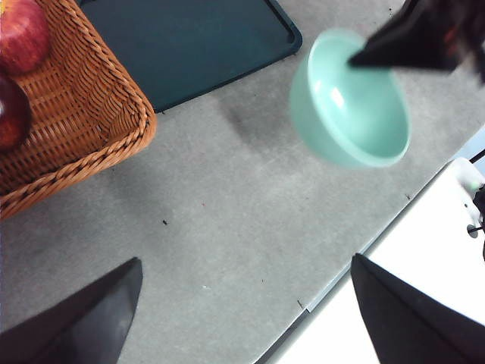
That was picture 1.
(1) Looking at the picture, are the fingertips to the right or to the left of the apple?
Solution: right
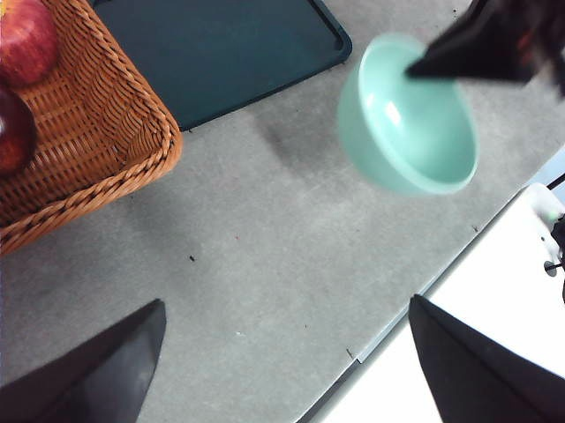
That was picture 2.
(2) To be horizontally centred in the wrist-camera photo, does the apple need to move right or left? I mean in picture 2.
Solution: right
